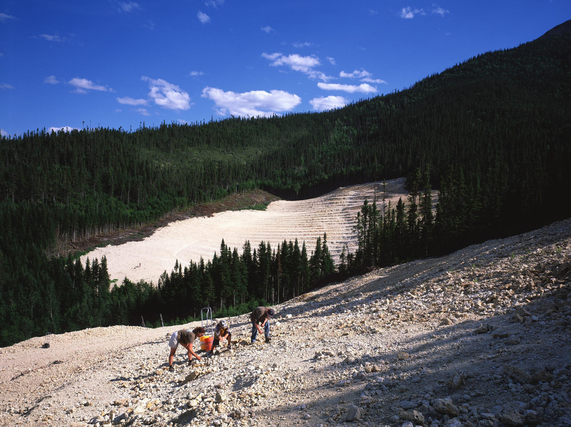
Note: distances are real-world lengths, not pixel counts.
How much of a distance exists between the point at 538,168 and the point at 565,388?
2047 inches

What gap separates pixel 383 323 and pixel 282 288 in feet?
136

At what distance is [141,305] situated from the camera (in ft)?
156

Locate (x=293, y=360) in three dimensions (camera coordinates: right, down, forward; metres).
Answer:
(0.23, 4.45, 10.07)

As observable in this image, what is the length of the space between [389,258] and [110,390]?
4187 centimetres

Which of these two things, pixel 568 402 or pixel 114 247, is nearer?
pixel 568 402

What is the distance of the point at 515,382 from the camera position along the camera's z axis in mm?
5652

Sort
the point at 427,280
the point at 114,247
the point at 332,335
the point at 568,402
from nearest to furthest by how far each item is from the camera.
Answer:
1. the point at 568,402
2. the point at 332,335
3. the point at 427,280
4. the point at 114,247

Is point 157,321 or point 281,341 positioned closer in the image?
point 281,341

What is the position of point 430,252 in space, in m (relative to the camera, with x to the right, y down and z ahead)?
(18.80, 5.10, 43.00)

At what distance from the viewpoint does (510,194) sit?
136 ft

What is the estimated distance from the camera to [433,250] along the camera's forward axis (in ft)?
142

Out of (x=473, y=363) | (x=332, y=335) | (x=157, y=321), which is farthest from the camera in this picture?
(x=157, y=321)

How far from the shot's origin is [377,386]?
22.9 feet

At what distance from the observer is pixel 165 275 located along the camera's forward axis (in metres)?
56.1

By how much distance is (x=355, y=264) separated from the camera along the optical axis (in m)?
52.3

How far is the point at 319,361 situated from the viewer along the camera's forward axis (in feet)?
31.2

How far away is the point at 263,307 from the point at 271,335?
1.27 metres

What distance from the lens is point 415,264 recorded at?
84.2 feet

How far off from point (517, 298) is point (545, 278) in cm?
150

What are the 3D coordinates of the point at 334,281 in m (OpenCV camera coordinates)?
(4.64, 6.44, 31.47)

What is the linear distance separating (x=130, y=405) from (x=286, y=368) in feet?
14.7

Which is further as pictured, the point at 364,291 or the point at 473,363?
the point at 364,291
